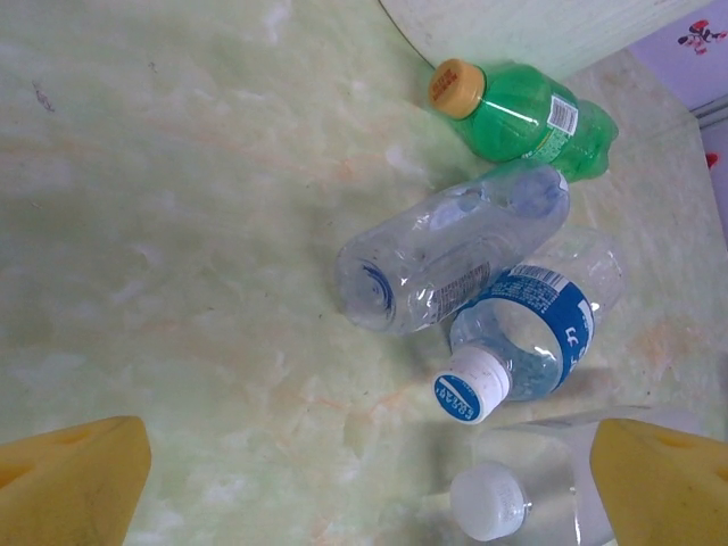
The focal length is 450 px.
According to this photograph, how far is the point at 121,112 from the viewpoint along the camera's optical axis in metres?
0.176

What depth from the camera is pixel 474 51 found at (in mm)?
286

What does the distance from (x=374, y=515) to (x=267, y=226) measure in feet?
0.460

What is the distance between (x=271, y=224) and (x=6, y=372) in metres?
0.110

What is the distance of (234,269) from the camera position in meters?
0.190

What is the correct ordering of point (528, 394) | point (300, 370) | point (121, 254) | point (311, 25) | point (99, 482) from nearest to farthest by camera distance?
point (99, 482), point (121, 254), point (300, 370), point (528, 394), point (311, 25)

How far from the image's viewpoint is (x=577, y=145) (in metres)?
0.300

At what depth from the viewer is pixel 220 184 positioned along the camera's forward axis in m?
0.194

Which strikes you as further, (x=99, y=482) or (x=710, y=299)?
(x=710, y=299)

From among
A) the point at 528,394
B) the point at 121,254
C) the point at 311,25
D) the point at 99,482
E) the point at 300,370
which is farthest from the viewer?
the point at 311,25

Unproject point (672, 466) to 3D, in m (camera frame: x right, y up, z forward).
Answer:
(0.049, -0.031, 0.070)

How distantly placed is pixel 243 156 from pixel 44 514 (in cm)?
16.7

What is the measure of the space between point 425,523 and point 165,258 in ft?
0.570

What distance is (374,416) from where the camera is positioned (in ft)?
0.704

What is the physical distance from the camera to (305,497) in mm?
185

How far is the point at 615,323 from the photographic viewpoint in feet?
1.259

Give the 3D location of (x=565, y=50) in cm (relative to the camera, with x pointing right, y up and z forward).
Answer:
(12.8, 14.1, 28.0)

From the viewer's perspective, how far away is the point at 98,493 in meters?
0.077

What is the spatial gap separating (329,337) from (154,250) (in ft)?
0.277

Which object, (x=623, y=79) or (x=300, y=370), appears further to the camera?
(x=623, y=79)

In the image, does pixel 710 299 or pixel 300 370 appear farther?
pixel 710 299

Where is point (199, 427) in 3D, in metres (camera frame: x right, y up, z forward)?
(-0.062, -0.058, 0.167)

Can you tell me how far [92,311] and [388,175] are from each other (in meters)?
0.165
